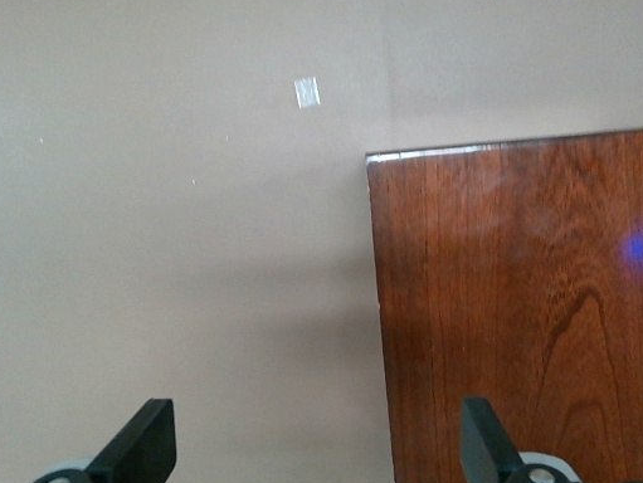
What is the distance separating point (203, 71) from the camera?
55.3 cm

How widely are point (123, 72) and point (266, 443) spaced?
1.563ft

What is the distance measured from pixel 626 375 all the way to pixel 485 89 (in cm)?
32.5

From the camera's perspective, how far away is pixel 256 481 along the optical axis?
0.631 m

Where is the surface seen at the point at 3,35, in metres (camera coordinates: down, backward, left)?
(-0.234, -0.565, 0.360)

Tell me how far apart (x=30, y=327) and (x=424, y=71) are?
22.29 inches

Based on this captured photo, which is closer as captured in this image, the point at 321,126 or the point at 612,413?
the point at 612,413

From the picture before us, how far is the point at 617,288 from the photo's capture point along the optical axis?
347 millimetres

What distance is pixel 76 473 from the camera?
0.118m

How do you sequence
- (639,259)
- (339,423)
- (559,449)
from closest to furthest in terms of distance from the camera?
1. (639,259)
2. (559,449)
3. (339,423)

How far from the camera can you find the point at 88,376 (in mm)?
627

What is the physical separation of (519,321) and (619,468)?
148 mm

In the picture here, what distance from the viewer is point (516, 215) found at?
34.5 centimetres

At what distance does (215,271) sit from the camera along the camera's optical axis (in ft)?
1.936

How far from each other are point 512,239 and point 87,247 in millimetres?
489

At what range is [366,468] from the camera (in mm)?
615

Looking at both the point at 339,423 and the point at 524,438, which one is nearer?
the point at 524,438

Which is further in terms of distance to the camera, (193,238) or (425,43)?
(193,238)

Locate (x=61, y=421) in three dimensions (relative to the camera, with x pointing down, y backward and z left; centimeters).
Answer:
(23.0, -64.1, 33.1)

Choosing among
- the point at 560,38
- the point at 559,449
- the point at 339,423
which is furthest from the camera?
the point at 339,423

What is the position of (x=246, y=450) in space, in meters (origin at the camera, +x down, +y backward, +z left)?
(0.264, -0.625, 0.095)

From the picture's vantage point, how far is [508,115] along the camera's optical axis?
53.1 cm

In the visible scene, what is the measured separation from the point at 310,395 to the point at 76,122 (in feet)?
1.396
